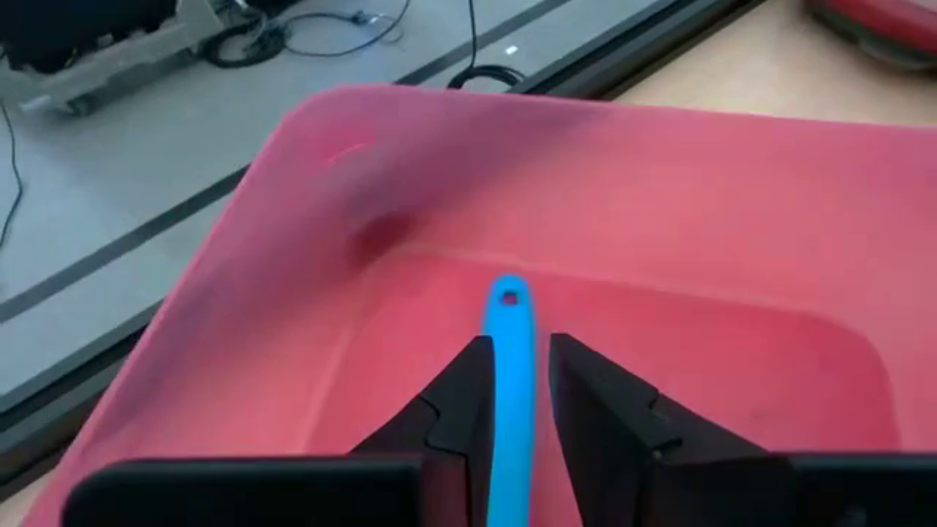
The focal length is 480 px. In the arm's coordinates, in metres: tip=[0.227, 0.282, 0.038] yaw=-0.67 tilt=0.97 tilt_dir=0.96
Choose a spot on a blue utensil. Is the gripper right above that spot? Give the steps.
Blue utensil: at (508, 316)
Spot straight below the gripper: (518, 399)
Gap right in the image ≈ -0.002 m
Gap up in the image ≈ 0.027 m
Image right, in the arm's axes = (cos(yaw), sin(yaw)) = (cos(-0.67), sin(-0.67)) = (0.784, -0.621)
Image up, in the arm's axes = (-sin(yaw), cos(yaw)) = (0.621, 0.784)
Move = gap right * image right + gap up * image up = -0.002 * (0.784, -0.621) + 0.027 * (0.621, 0.784) = (0.015, 0.022) m
New position = tip + move = (0.227, 0.282) + (0.015, 0.022) = (0.242, 0.304) m
Distance to move = sqrt(0.015^2 + 0.022^2) = 0.027 m
Lined up (within 0.02 m)? 0.027 >= 0.02, so no
